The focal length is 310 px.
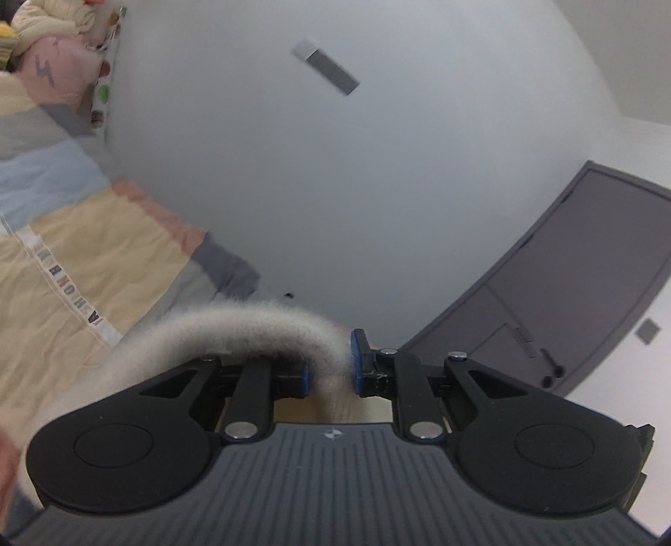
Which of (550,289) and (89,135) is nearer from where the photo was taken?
(89,135)

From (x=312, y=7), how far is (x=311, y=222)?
43.34 inches

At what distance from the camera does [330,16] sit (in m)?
1.148

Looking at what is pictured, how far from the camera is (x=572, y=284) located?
1.175 metres

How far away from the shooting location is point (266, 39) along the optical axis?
1.174m

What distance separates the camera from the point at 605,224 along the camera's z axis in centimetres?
115.0

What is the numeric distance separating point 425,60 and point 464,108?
316 millimetres

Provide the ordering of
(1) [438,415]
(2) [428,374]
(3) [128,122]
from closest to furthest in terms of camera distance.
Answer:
(1) [438,415] < (2) [428,374] < (3) [128,122]

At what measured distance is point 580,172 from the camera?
150.5 cm

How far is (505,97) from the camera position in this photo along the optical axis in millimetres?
1353

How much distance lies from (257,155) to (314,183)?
0.312 metres

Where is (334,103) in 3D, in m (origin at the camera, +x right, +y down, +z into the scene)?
(-0.017, -0.758, 1.344)

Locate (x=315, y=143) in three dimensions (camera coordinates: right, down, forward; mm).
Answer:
(-106, -574, 1416)

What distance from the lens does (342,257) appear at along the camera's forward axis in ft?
5.478

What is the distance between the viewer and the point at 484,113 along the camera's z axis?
55.00 inches

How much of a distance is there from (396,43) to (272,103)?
67.3cm

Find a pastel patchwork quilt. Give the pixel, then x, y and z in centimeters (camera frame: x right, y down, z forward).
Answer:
(84, 261), at (-37.7, -0.6, 35.6)

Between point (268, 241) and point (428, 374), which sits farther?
point (268, 241)
